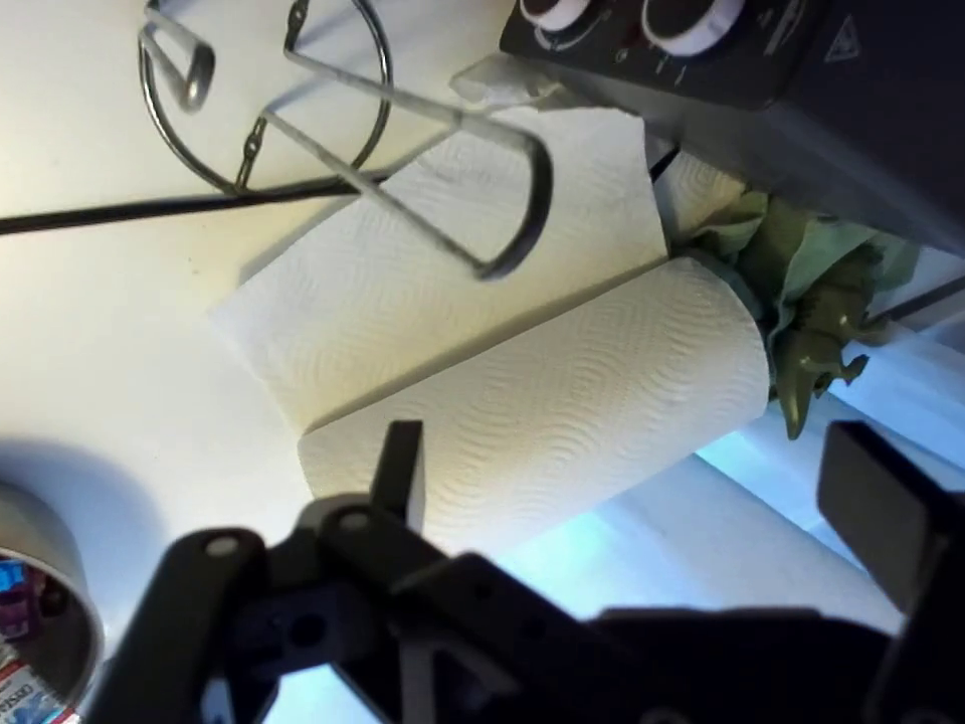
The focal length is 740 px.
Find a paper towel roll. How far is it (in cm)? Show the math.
Position in the image: (595, 398)
Edge pixels: (502, 342), (582, 510)
Size in the image = √((582 − 502)² + (510 − 342)²) = 186 px
True size ≈ 11.6 cm
Depth = focal length × true size ÷ size in the image = 740 × 11.6 ÷ 186 = 46.2 cm
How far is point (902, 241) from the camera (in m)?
0.593
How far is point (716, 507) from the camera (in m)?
0.508
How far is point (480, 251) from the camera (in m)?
0.465
